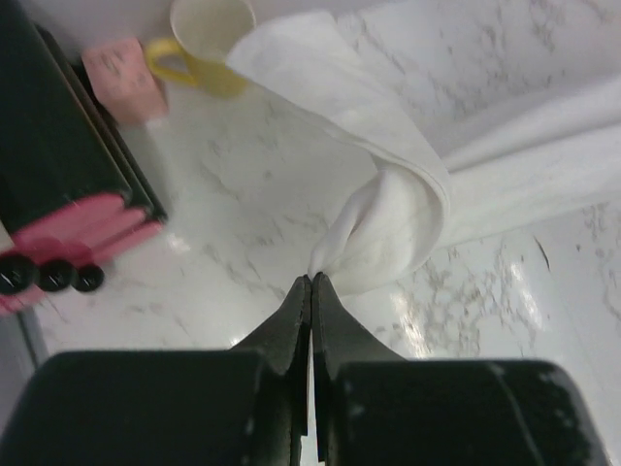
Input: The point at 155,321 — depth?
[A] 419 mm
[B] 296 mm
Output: A
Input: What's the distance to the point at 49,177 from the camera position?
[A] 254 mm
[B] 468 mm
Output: A
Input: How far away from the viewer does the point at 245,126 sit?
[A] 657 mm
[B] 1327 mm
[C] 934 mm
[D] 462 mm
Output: D
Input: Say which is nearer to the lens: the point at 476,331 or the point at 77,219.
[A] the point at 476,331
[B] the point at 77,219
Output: B
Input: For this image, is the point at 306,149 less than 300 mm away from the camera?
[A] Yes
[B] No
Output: B
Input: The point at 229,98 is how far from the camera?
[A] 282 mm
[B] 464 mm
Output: B
